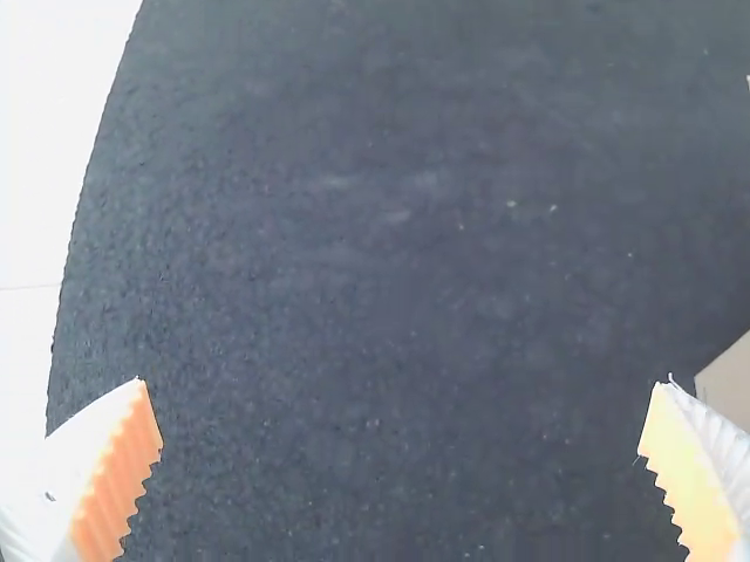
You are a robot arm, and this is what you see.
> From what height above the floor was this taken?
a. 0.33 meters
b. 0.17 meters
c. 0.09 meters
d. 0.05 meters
a
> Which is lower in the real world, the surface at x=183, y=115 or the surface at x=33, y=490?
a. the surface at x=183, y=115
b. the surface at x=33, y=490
a
